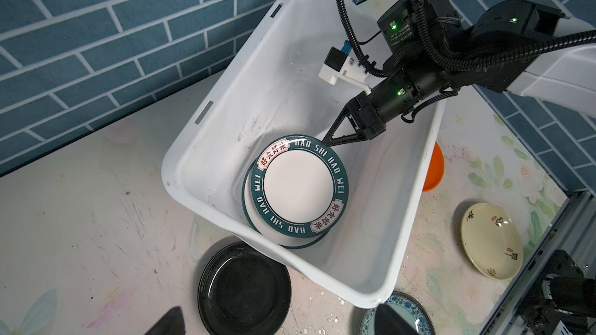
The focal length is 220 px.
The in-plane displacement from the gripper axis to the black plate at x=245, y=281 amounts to 51 millimetres left and 214 millimetres down.
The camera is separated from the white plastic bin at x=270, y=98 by 468 millimetres.
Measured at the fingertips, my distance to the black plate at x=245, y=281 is 303 millimetres.
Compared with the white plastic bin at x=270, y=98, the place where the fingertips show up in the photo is lower.
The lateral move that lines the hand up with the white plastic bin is 11 millimetres left.
